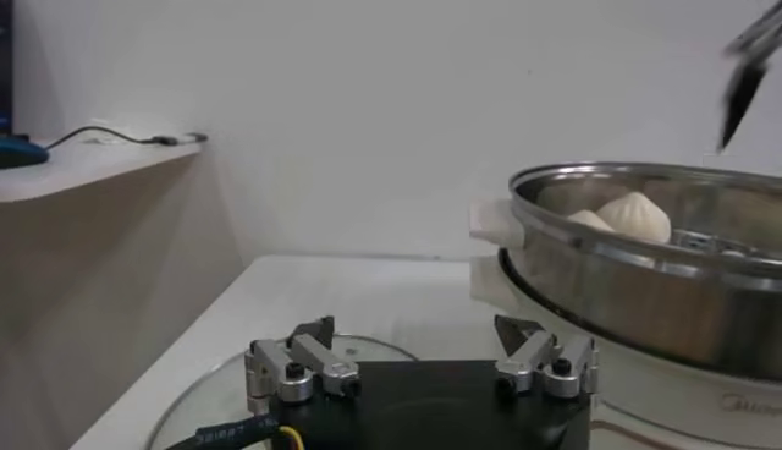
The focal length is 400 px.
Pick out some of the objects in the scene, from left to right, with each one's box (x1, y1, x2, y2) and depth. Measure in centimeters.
- blue computer mouse: [0, 138, 49, 169], 47.2 cm
- white steamed bun: [568, 210, 615, 232], 35.4 cm
- white steamed bun: [597, 192, 671, 243], 40.2 cm

